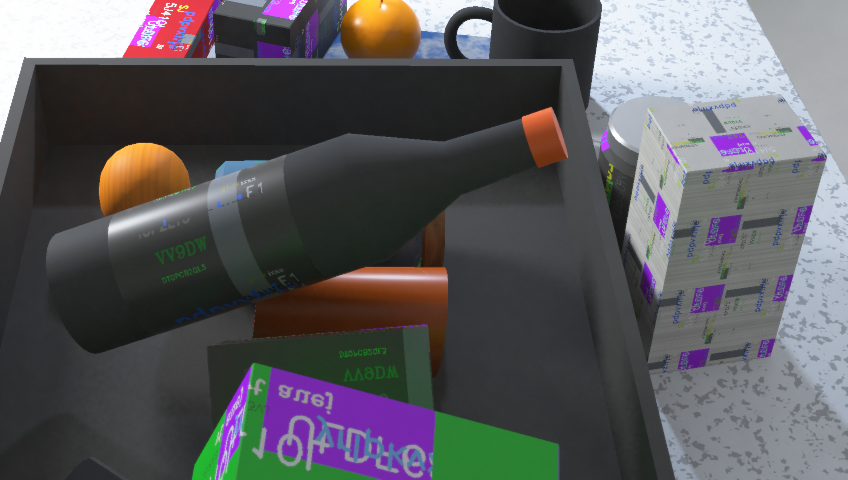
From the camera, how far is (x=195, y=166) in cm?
105.6

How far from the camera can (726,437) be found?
87.9 centimetres

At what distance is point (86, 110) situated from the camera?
105.0 cm

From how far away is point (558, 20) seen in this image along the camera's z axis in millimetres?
1140

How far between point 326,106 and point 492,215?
15.0cm

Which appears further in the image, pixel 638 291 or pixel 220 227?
pixel 638 291

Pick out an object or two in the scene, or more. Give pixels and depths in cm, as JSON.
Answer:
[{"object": "box", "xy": [717, 228], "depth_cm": 84.3}]

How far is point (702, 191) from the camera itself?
32.28 inches

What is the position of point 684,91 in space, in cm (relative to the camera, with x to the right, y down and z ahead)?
(21.3, -12.1, 116.3)

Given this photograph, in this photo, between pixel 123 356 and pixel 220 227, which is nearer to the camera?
pixel 220 227

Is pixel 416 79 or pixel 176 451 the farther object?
pixel 416 79

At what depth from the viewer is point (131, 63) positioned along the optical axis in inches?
40.46

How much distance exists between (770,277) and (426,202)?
0.235 meters

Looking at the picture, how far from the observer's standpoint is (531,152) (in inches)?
30.91

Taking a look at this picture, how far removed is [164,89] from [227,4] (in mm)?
95

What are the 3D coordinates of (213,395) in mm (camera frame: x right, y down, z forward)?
(-113, 84, 766)

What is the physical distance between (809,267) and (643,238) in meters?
0.179

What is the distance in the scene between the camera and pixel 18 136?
96.4 cm
